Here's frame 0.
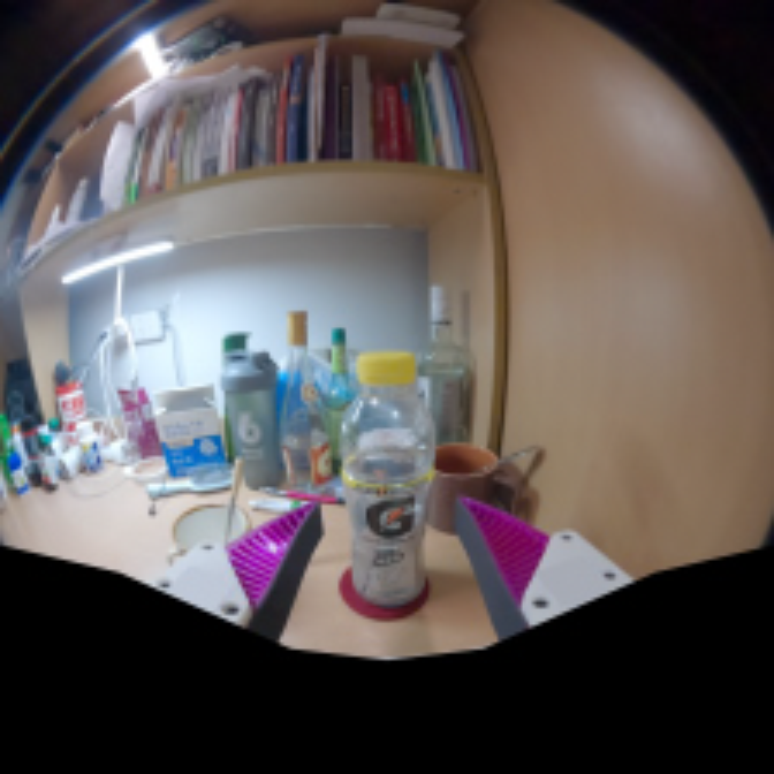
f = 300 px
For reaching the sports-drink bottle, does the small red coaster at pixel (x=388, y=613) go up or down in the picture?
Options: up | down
up
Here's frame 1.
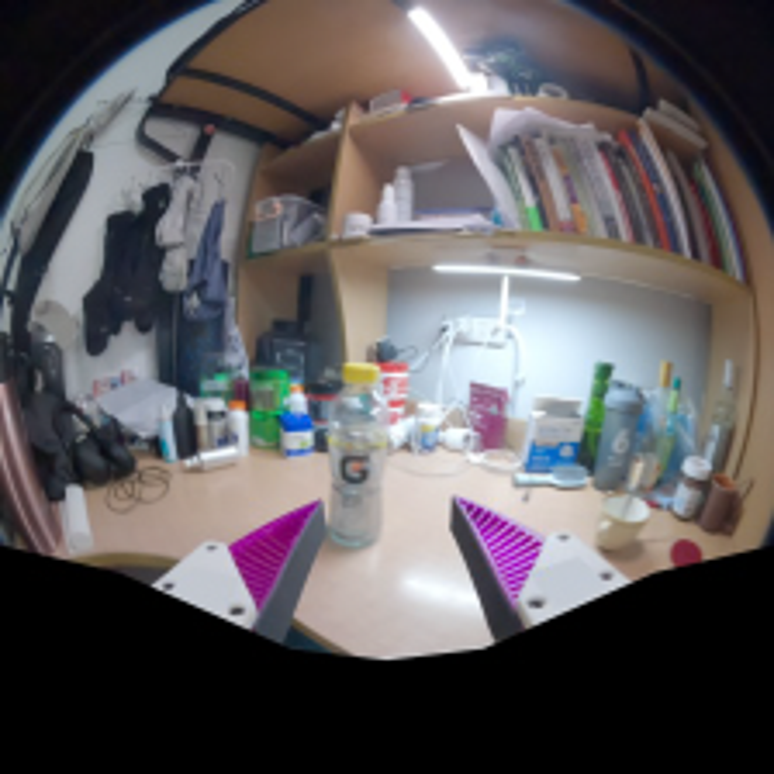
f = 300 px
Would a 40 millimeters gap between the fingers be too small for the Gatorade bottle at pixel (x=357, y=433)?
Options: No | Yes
Yes
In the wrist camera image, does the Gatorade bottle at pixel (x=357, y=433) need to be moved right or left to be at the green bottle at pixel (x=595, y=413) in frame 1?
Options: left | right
right
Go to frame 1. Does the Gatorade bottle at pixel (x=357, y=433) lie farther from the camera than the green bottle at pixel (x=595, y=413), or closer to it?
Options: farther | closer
closer
